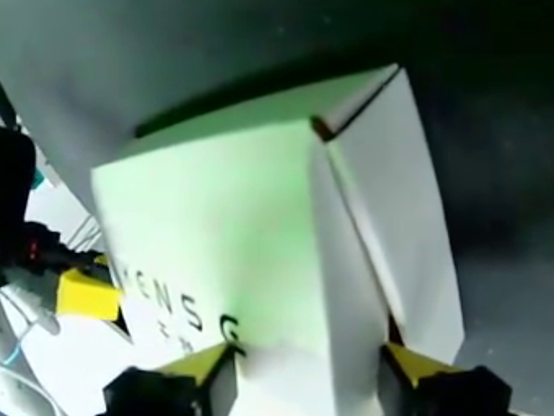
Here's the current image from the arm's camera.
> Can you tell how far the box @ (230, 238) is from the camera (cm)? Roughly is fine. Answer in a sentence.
It's roughly 10 cm from the lens.
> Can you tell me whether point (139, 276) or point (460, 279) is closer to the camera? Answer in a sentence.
The nearer one is point (460, 279).
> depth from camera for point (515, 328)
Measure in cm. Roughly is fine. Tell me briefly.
12 cm, roughly.
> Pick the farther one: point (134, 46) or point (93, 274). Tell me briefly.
Point (93, 274), I'd say.
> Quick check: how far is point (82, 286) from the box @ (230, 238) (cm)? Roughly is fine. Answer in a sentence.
My estimate is 15 cm.
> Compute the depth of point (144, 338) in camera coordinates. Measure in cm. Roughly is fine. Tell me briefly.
Estimated at 21 cm.
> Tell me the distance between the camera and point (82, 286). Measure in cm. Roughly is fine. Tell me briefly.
About 19 cm.
